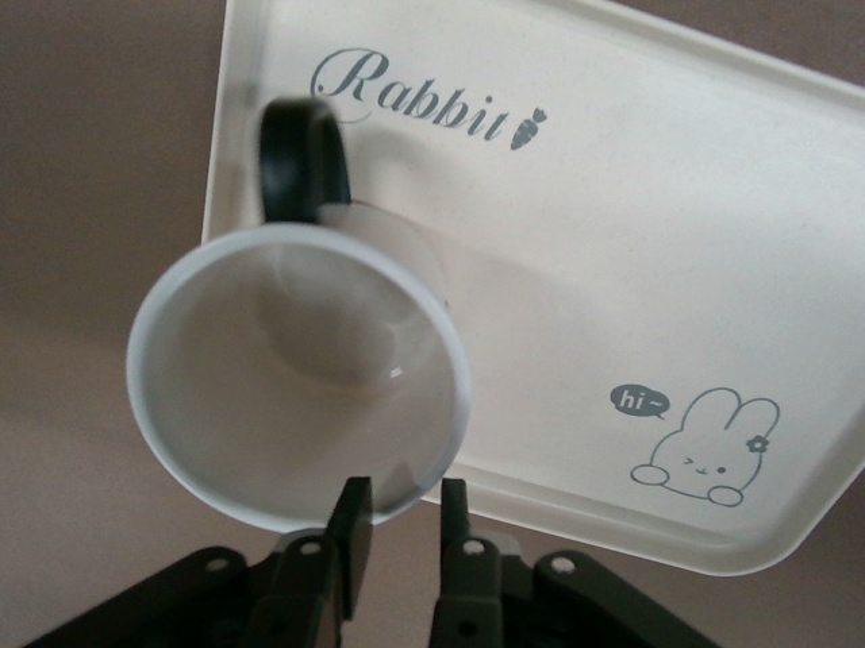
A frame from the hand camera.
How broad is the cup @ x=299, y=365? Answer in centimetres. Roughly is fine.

roughly 10 centimetres

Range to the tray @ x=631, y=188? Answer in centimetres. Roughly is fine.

roughly 20 centimetres

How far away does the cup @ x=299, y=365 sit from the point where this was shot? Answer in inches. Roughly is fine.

roughly 9 inches

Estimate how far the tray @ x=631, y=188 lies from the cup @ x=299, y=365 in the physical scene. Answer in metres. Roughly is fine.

roughly 0.15 metres

